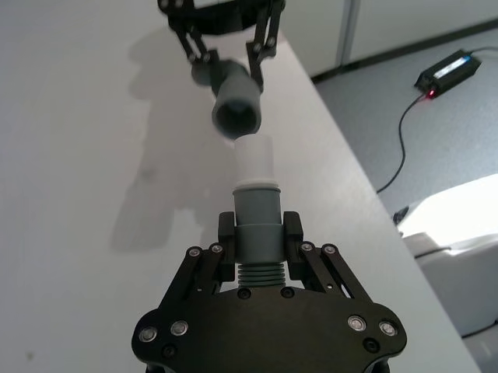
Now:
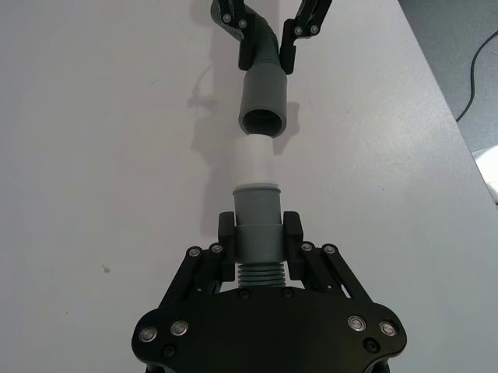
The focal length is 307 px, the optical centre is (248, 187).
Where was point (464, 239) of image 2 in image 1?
[382, 284]
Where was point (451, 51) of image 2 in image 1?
[381, 118]
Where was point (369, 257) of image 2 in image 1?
hidden
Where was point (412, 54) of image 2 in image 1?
[325, 121]
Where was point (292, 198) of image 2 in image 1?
hidden
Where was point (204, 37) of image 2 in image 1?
[142, 110]
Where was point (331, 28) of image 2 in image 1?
hidden
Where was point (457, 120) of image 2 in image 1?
[395, 176]
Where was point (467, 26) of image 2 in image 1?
[390, 97]
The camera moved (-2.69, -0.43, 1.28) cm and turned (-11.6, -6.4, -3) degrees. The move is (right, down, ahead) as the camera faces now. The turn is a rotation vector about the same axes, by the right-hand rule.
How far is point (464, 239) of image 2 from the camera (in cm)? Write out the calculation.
Match in image 1: (382, 284)
Lens distortion: small
Corrected for the turn = (382, 284) rotated by (11.6, 6.4, 3) degrees = (414, 230)
Disparity in x = 414 - 464 = -50 px
Pixels from centre = 414 - 248 = 166 px
Depth = (focal length · move right - pixels from centre · move ahead) / disparity = (307 · (-2.69) - 166 · 1.28) / (-50) = (-825.83 - 212.48) / (-50) = -1038.31 / (-50) = 20.8 cm
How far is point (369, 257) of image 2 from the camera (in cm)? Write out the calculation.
Match in image 1: hidden, so can't triangulate
Depth ≈ 20.4 cm
